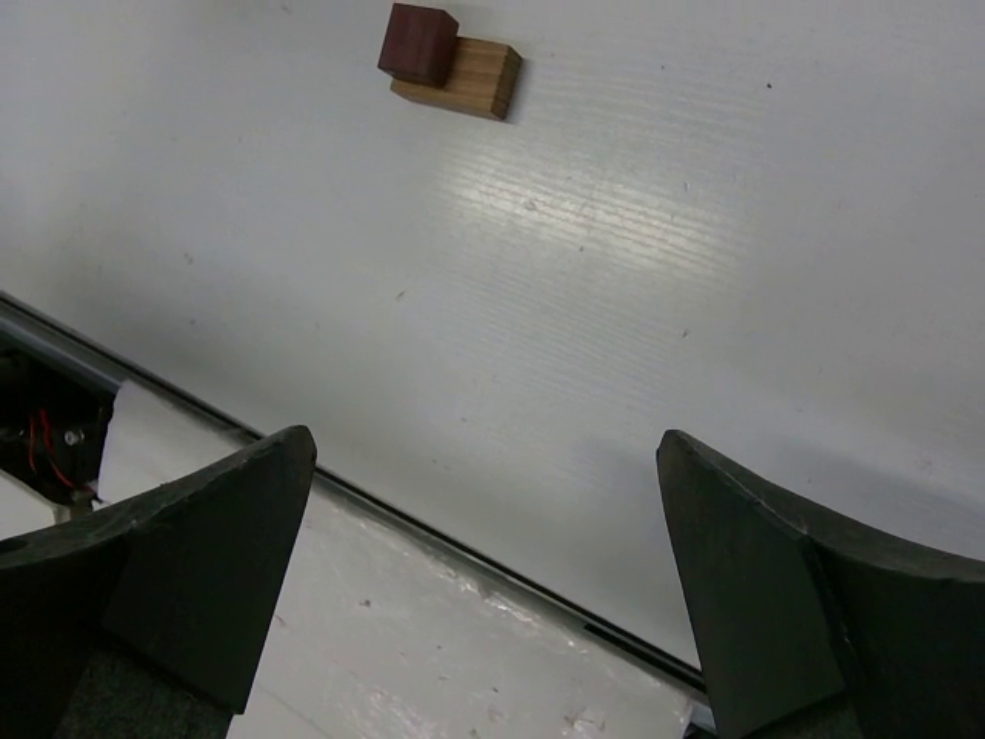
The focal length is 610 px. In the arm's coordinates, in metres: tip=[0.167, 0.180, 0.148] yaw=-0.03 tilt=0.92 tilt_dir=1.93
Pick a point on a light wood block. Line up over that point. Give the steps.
Light wood block: pixel (477, 77)
Spot straight below the gripper: (630, 397)
Offset right in the picture ~ -0.066 m
Offset up in the picture ~ 0.145 m
Picture right, in the arm's axes = (cos(yaw), sin(yaw)) = (cos(-0.03), sin(-0.03)) = (1.000, -0.030)
Picture up, in the arm's axes = (-sin(yaw), cos(yaw)) = (0.030, 1.000)
Move = offset right * picture right + offset up * picture up = -0.066 * (1.000, -0.030) + 0.145 * (0.030, 1.000) = (-0.062, 0.147) m
Target = tip + move = (0.167, 0.180) + (-0.062, 0.147) = (0.105, 0.327) m
Length of the move = sqrt((-0.062)**2 + 0.147**2) = 0.160 m
Already lined up (within 0.02 m)? 0.160 >= 0.02, so no
